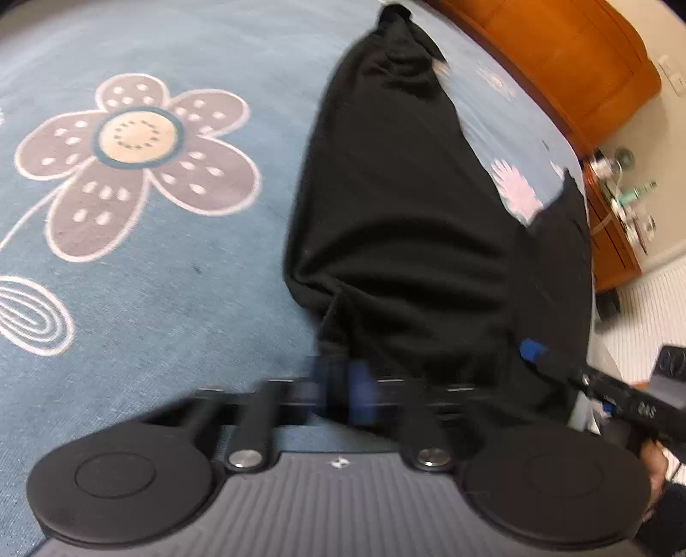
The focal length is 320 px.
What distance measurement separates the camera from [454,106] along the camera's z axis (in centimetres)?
37.8

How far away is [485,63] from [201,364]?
99.6cm

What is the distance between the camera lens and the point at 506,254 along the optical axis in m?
0.283

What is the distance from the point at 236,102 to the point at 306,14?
256mm

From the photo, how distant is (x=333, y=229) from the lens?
0.196 m

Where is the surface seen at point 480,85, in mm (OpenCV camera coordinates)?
(293, -422, 523)

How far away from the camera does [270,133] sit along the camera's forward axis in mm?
204

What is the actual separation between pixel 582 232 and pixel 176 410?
0.690 metres

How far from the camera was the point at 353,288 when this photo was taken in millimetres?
177

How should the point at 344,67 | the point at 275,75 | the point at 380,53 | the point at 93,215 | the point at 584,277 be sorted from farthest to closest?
the point at 584,277, the point at 380,53, the point at 344,67, the point at 275,75, the point at 93,215

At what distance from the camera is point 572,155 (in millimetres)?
804

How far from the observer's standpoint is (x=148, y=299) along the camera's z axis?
13.3cm

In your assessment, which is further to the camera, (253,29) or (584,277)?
(584,277)

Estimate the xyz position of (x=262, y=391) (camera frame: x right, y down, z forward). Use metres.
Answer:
(-0.023, 0.031, 0.087)

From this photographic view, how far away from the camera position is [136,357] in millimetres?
122

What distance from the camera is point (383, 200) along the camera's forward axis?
8.92 inches

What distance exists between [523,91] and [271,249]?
1106mm

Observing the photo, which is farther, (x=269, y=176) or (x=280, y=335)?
(x=269, y=176)

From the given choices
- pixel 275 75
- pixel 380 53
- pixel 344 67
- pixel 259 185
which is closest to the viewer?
pixel 259 185

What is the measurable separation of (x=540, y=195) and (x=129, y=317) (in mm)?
550

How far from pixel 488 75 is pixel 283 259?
79.7cm

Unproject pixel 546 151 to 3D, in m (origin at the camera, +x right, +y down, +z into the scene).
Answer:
(0.486, -0.321, 0.587)

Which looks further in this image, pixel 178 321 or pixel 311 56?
pixel 311 56
